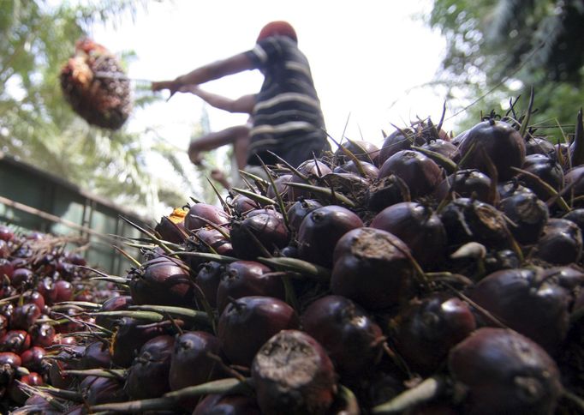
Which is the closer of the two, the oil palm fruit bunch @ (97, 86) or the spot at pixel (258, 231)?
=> the spot at pixel (258, 231)
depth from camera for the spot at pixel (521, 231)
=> 1.18 m
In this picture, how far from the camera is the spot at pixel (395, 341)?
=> 1.14 m
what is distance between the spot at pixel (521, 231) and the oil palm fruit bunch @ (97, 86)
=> 2.74 m
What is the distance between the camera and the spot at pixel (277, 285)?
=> 1.20 m
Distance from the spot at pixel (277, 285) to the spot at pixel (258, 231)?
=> 0.10 m
